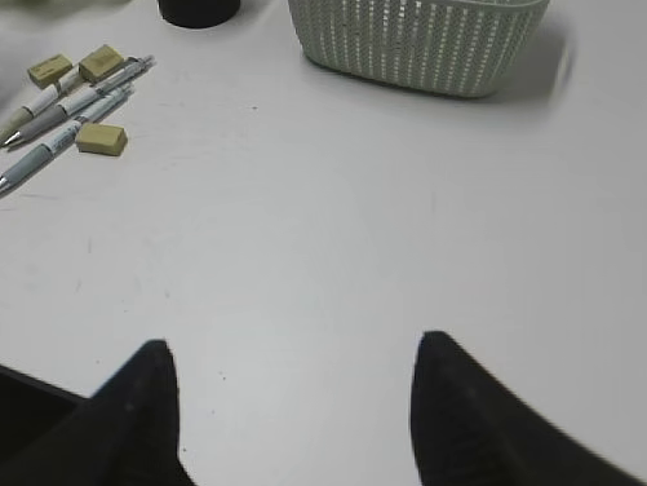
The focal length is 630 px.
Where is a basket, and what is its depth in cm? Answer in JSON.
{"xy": [444, 29], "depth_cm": 45.7}
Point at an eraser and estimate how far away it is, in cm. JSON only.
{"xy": [97, 138], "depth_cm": 48.4}
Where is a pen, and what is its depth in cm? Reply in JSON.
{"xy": [48, 150], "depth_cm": 48.6}
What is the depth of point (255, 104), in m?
0.519
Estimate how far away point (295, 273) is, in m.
0.415
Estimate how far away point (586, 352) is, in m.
0.373
